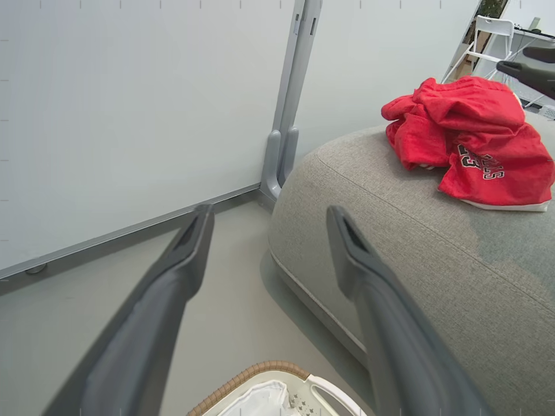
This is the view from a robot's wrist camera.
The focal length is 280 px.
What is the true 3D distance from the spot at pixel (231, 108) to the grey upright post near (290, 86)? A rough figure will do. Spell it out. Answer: eighteen centimetres
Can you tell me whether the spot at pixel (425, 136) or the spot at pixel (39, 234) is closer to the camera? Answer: the spot at pixel (425, 136)
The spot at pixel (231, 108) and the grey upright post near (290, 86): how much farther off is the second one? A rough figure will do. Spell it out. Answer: nine centimetres
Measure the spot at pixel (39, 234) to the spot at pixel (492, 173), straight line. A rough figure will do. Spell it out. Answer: seventy centimetres
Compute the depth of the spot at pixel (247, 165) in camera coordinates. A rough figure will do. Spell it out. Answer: seventy-three centimetres
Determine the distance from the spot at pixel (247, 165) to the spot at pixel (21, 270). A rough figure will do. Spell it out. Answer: fifty-two centimetres
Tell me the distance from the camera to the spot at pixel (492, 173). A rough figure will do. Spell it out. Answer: thirty-seven centimetres
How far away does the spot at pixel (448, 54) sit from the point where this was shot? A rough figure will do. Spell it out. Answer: one hundred eighteen centimetres
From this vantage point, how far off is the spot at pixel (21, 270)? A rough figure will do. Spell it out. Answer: forty-seven centimetres
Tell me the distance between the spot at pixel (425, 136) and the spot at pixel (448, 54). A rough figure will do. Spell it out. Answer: one hundred eleven centimetres
